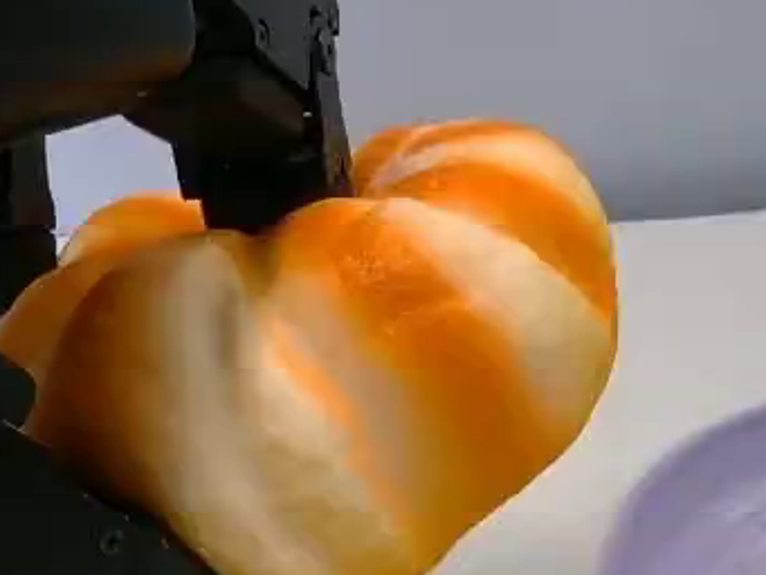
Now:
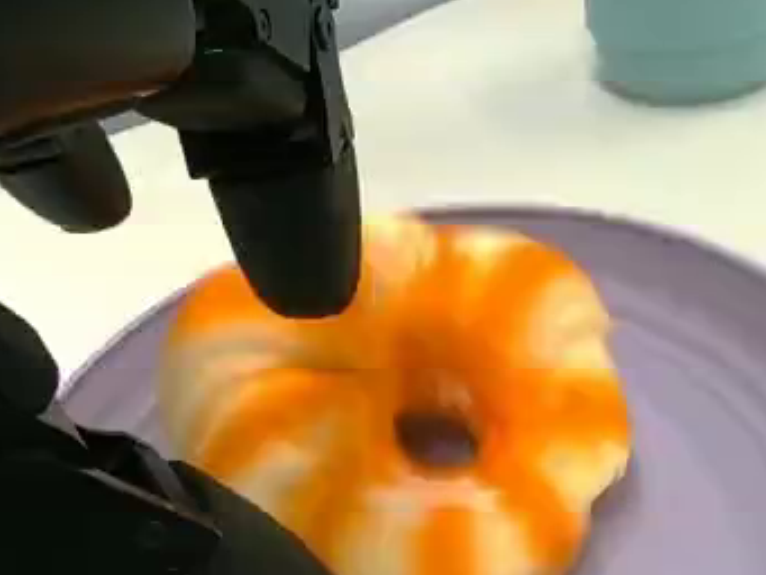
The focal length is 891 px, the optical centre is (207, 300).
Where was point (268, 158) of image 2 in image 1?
moved
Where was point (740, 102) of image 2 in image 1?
out of view
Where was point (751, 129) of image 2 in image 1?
out of view
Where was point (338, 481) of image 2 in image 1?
out of view
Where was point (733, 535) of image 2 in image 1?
out of view
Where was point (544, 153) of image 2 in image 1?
out of view
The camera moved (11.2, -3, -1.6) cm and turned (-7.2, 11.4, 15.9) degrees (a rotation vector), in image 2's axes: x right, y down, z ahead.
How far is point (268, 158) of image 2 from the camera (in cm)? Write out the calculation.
Same point in image 1: it moved, so can't triangulate
Estimated depth ≈ 14.4 cm
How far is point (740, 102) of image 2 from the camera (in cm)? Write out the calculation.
Same point in image 1: out of view, so can't triangulate
Estimated depth ≈ 30.8 cm
